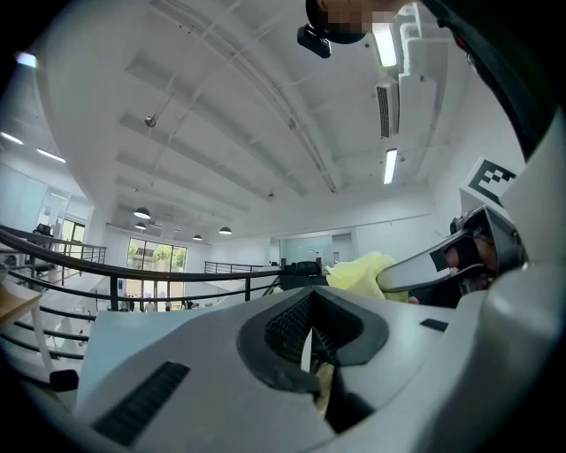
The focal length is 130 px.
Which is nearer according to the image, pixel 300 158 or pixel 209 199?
pixel 300 158

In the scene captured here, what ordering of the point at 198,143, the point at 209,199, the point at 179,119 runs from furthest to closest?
the point at 209,199 > the point at 198,143 > the point at 179,119

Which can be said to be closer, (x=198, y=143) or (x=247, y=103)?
(x=247, y=103)

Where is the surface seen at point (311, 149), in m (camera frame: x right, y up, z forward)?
(0.702, 1.602, 2.691)

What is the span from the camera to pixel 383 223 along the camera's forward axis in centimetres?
354.7

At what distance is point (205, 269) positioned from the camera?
6.524 meters

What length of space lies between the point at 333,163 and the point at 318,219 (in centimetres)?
203.7

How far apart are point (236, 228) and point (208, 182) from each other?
2944mm

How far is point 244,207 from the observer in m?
6.343

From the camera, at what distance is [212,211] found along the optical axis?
6042 millimetres

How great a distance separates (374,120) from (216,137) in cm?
354.5

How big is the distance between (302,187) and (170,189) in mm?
5216

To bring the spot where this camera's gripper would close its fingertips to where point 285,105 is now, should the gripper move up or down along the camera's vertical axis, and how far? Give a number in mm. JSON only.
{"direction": "up", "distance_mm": 1942}

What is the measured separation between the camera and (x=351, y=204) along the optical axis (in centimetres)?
415.6

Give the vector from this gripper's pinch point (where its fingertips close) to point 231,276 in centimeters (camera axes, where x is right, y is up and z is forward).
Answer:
(-59.5, -60.3, 137.1)

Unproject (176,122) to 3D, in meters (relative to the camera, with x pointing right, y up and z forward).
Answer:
(-2.118, 2.042, 1.907)

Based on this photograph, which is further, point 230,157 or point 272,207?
point 272,207

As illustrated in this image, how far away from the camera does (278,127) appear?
251.8cm

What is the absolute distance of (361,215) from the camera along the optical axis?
12.733ft

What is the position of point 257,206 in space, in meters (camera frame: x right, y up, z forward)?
(-1.086, 0.760, 6.389)

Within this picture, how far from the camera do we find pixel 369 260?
146 millimetres

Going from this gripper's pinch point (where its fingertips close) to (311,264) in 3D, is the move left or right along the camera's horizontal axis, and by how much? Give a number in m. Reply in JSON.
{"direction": "right", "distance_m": 0.421}

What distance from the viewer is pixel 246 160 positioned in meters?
3.597

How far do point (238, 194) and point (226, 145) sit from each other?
2425 millimetres

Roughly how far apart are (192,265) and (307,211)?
6.375 m

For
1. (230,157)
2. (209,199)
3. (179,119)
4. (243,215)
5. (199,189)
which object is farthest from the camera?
(243,215)

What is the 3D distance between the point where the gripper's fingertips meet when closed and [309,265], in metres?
1.735
